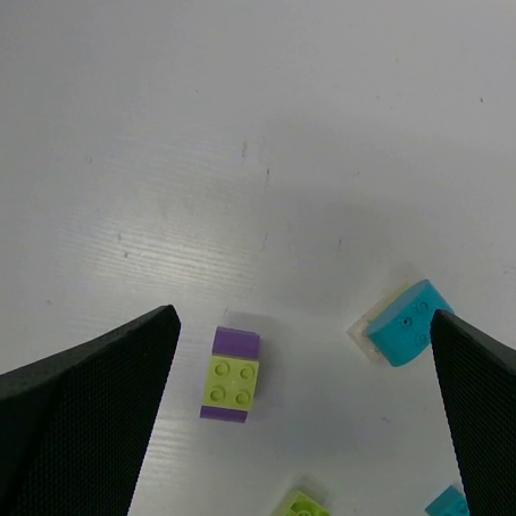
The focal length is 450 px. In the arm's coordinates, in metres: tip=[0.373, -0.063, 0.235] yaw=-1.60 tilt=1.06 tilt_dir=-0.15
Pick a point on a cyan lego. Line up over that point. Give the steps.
Cyan lego: at (398, 331)
Where the gripper would land: (258, 327)
Error right in the image ≈ 0.092 m
Error up in the image ≈ -0.003 m
Image right, in the arm's axes = (cos(yaw), sin(yaw)) = (cos(-1.60), sin(-1.60)) = (-0.029, -1.000)
Image up, in the arm's axes = (-sin(yaw), cos(yaw)) = (1.000, -0.029)
Move = error right * image right + error up * image up = 0.092 * (-0.029, -1.000) + (-0.003) * (1.000, -0.029) = (-0.006, -0.092) m
New position = tip + move = (0.373, -0.063) + (-0.006, -0.092) = (0.367, -0.155) m
Distance to move = sqrt((-0.006)^2 + (-0.092)^2) = 0.092 m
Lined up before the move (within 0.02 m)? 0.092 >= 0.02, so no
